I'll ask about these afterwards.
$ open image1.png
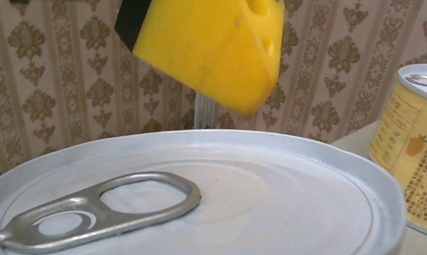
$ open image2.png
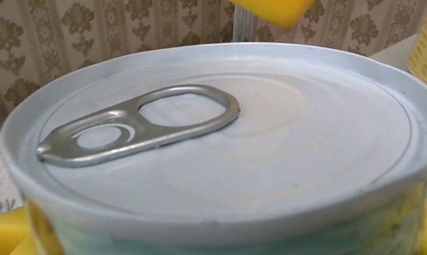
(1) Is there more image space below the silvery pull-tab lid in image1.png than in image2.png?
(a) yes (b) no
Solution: b
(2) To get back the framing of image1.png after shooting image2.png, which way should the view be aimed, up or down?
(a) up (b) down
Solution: a
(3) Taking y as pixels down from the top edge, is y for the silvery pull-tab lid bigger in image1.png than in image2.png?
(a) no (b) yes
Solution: b
